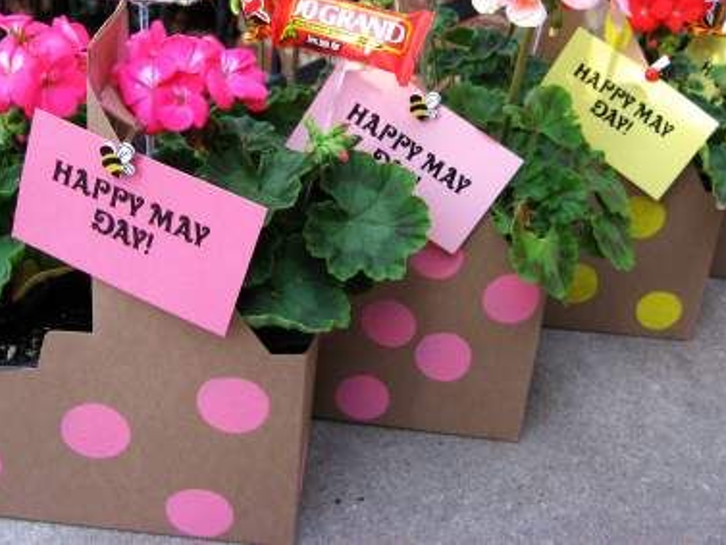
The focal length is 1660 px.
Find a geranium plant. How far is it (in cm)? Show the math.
Position in the image: (295, 187)
Edges: (137, 33), (372, 280)
Size in the image = √((372 − 137)² + (280 − 33)²) = 341 px
True size ≈ 17.6 cm
Depth = focal length × true size ÷ size in the image = 1660 × 17.6 ÷ 341 = 85.7 cm
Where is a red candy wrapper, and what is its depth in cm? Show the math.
Position in the image: (351, 29)
Edges: (276, 10), (422, 49)
Size in the image = √((422 − 276)² + (49 − 10)²) = 151 px
True size ≈ 7.9 cm
Depth = focal length × true size ÷ size in the image = 1660 × 7.9 ÷ 151 = 86.8 cm
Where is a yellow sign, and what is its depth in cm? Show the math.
Position in the image: (630, 114)
Edges: (565, 49), (684, 166)
Size in the image = √((684 − 565)² + (166 − 49)²) = 167 px
True size ≈ 10.2 cm
Depth = focal length × true size ÷ size in the image = 1660 × 10.2 ÷ 167 = 101.4 cm
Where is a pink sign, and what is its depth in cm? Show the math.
Position in the image: (137, 224)
Edges: (24, 168), (243, 278)
Size in the image = √((243 − 24)² + (278 − 168)²) = 245 px
True size ≈ 12.0 cm
Depth = focal length × true size ÷ size in the image = 1660 × 12.0 ÷ 245 = 81.3 cm
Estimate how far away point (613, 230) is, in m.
0.96
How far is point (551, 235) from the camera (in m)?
0.91
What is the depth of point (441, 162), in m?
0.92
